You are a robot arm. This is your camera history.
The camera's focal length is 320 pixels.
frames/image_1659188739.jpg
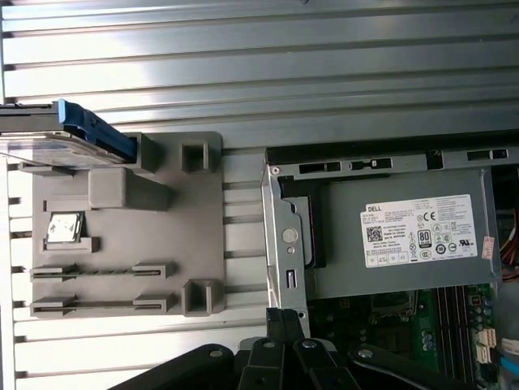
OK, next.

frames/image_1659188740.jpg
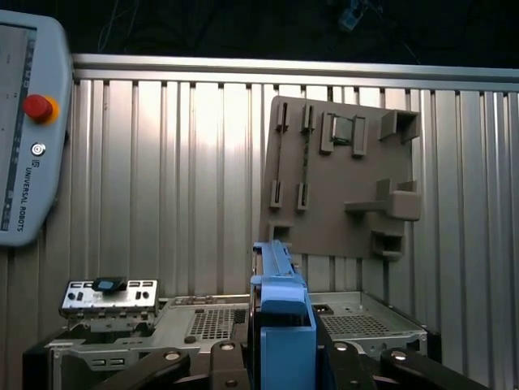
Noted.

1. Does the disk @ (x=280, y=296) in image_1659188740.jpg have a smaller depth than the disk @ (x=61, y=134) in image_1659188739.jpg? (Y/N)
Y
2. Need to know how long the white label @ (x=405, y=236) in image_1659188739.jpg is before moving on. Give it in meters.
about 0.077 metres
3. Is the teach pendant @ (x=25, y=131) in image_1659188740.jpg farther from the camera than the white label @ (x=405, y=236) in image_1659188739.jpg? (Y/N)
Y
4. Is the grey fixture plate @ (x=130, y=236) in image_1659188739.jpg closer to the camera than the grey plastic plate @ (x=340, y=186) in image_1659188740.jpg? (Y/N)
Y
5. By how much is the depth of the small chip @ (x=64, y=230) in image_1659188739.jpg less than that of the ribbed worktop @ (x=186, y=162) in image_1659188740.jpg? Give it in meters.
0.096 metres
